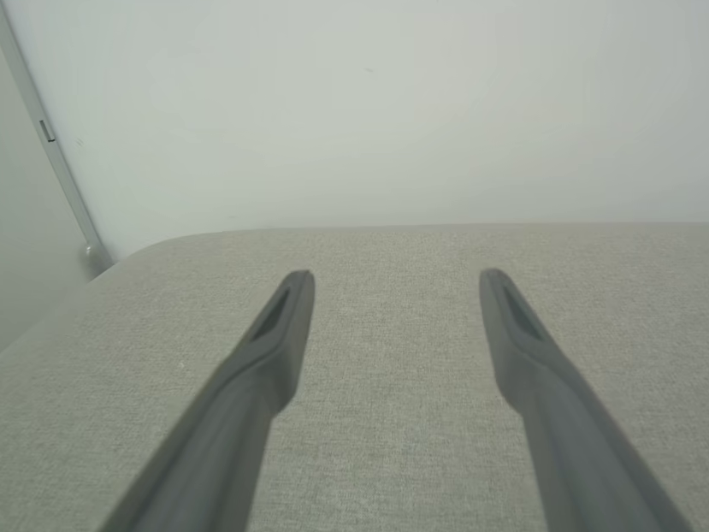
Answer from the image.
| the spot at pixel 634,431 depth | 21.7 centimetres |
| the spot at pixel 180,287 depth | 43.5 centimetres |
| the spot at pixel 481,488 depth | 21.1 centimetres |
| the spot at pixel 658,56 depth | 51.5 centimetres |
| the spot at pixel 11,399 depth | 33.4 centimetres |
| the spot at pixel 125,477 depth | 25.5 centimetres |
